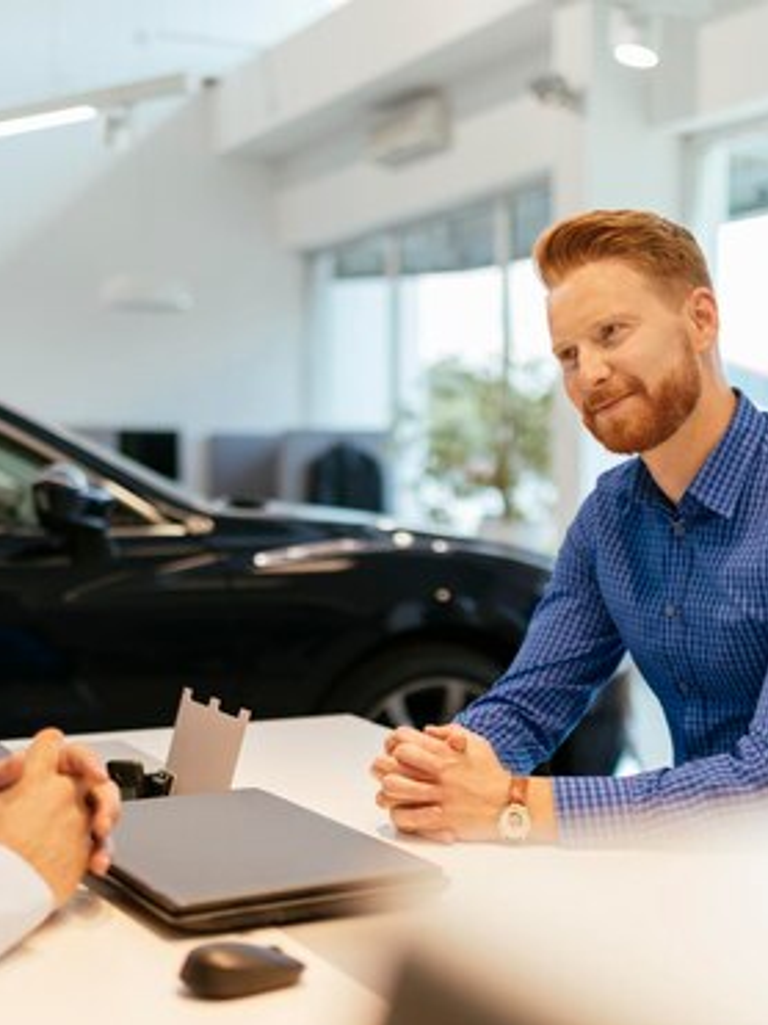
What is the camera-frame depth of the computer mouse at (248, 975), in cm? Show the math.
Opposite edges: (179, 971), (303, 971)
Real size across the view ~ 9.3 cm
Apparent size = 303 - 179 = 124 px
Focal length ~ 1530 px
Distance from the camera = focal length * real size / apparent size = 1530 * 9.3 / 124 = 114.8 cm
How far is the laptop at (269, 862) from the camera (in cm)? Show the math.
Opposite edges: (106, 889), (420, 855)
Real size across the view ~ 28.3 cm
Apparent size = sqrt((420 - 106)**2 + (889 - 855)**2) = 316 px
Distance from the camera = focal length * real size / apparent size = 1530 * 28.3 / 316 = 137.0 cm
